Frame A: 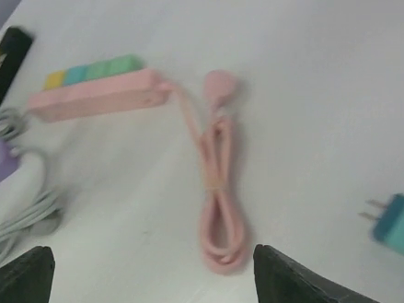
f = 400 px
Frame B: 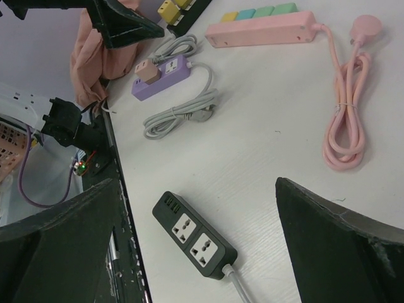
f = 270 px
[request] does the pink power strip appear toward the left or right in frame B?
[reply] right
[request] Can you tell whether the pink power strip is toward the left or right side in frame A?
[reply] left
